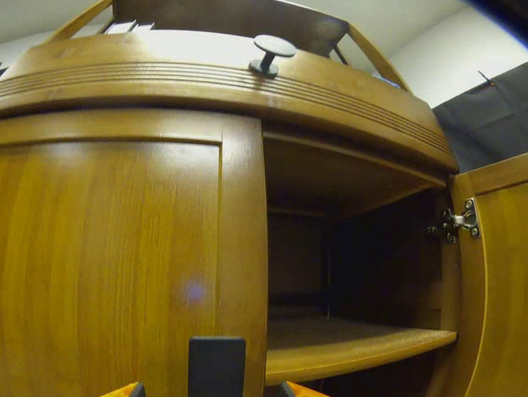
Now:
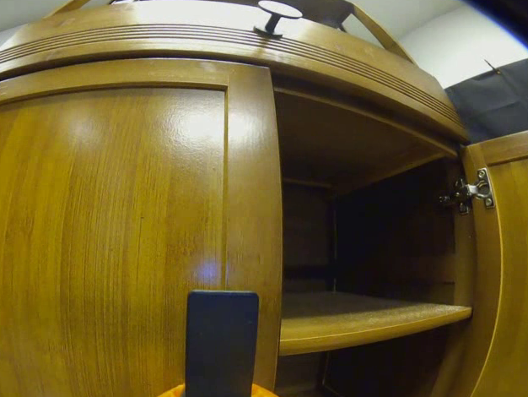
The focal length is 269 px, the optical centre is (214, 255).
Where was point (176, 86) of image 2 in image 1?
[174, 141]
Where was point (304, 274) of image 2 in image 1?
[299, 302]
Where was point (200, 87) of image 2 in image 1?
[196, 142]
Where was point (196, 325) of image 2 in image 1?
[190, 364]
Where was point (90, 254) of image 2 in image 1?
[97, 299]
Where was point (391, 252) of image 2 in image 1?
[381, 280]
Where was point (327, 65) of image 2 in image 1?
[318, 105]
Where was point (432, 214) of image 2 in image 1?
[420, 243]
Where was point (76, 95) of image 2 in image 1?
[79, 144]
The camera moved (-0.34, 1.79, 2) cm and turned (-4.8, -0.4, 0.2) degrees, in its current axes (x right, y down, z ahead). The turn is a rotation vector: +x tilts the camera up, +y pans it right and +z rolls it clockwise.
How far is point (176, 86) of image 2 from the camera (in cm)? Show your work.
In image 1: (174, 141)
Lens distortion: too large to triangulate
Estimated depth: about 14.5 cm
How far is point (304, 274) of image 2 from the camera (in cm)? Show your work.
In image 1: (299, 302)
Lens distortion: too large to triangulate
Estimated depth: about 52.7 cm
